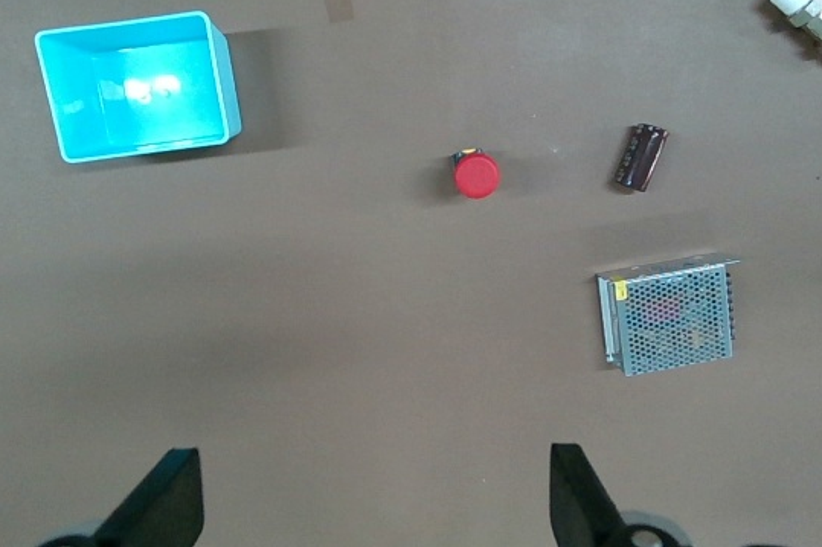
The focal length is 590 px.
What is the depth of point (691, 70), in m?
0.56
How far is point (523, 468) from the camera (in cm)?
63.7
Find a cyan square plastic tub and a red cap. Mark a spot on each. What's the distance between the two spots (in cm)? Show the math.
Cyan square plastic tub: pixel (134, 86), depth ≈ 55.3 cm
Red cap: pixel (478, 172), depth ≈ 50.4 cm
Difference in the image plane ≈ 32.9 cm
Depth difference = 55.3 - 50.4 = 4.9 cm
Straight-line distance = √(difference in the image plane² + depth difference²) = √(32.9² + 4.9²) = 33.3 cm
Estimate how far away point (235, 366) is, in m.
0.61
